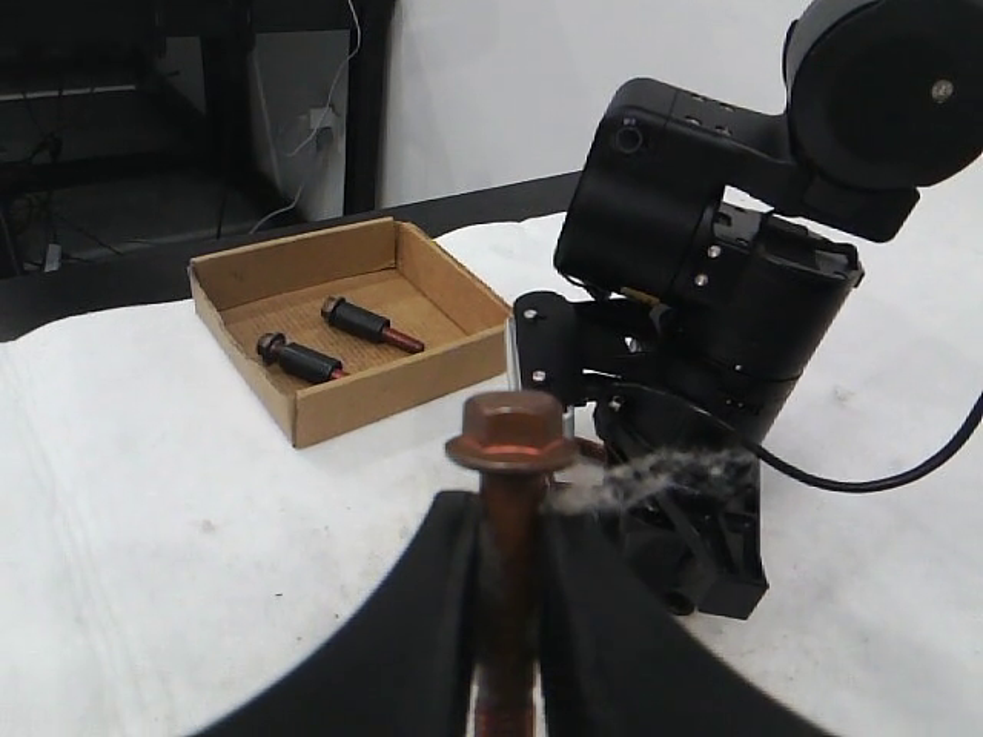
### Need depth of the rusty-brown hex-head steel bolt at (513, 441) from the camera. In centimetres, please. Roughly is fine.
About 11 cm from the camera.

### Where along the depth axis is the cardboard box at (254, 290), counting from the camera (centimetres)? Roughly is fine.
52 cm or so.

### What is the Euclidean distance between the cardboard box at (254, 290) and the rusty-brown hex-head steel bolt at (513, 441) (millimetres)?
My estimate is 447 mm.

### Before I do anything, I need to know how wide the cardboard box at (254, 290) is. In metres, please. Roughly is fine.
I'd put it at 0.17 m.

